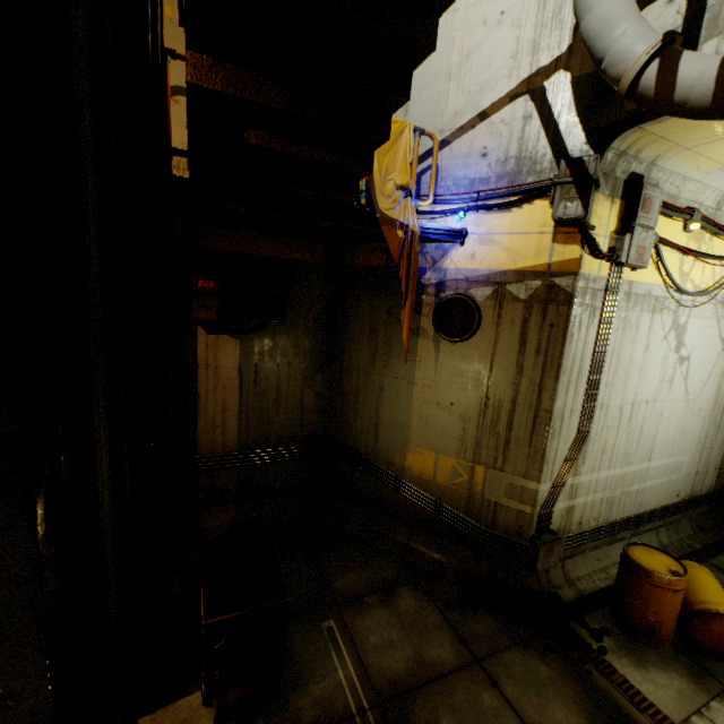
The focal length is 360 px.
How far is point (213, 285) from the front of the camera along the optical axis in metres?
6.12

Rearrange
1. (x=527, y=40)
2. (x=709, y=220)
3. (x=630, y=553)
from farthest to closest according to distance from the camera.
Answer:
(x=709, y=220) > (x=630, y=553) > (x=527, y=40)

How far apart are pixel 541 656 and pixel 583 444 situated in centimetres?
316

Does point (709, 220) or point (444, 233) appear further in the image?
point (709, 220)

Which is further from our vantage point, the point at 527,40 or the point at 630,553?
the point at 630,553

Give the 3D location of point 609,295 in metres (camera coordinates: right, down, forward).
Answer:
(3.79, -1.02, 5.55)

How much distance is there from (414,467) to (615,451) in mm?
3620

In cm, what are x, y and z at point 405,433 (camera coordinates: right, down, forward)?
(84, 138, 696)

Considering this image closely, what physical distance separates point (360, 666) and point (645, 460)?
6.31m

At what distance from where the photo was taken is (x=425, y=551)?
6879 millimetres

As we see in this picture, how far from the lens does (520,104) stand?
17.6 ft

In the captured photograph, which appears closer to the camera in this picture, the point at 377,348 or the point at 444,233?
the point at 444,233

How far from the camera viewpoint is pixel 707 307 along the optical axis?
22.4ft

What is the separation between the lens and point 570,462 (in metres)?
6.00

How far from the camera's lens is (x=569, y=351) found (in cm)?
548

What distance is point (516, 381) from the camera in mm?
5828

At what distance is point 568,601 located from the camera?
241 inches

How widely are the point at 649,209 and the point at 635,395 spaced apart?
3.10m

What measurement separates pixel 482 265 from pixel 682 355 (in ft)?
14.5

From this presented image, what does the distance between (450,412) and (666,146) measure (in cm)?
489

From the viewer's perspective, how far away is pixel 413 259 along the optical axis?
5551mm

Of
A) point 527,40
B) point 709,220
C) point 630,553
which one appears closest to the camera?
point 527,40

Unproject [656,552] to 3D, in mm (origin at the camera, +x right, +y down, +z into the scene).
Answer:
(4671, 3022, 5738)
